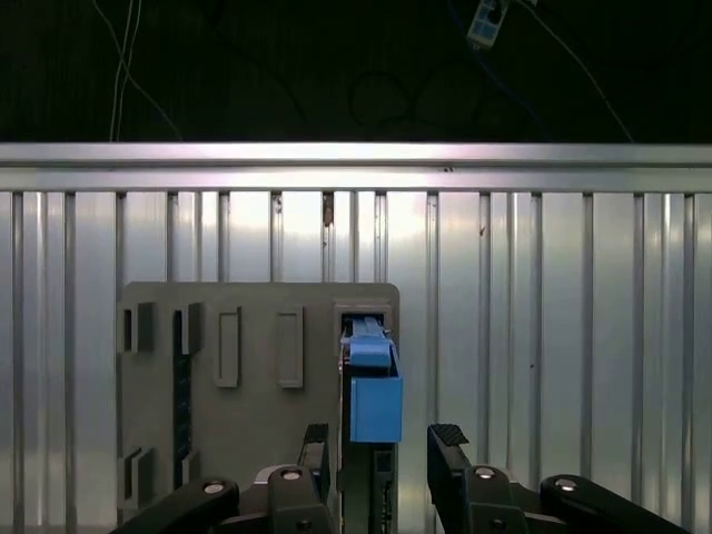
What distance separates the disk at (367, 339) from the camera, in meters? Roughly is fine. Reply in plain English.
The camera is 0.19 m from the disk at (367, 339).
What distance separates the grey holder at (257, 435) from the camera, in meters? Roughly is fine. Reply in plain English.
The camera is 0.33 m from the grey holder at (257, 435).
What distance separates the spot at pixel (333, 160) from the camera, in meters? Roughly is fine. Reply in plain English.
The camera is 0.34 m from the spot at pixel (333, 160).
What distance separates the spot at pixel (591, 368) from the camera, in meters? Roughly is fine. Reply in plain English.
The camera is 0.34 m from the spot at pixel (591, 368).
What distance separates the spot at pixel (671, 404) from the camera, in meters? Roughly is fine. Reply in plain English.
The camera is 0.34 m from the spot at pixel (671, 404).
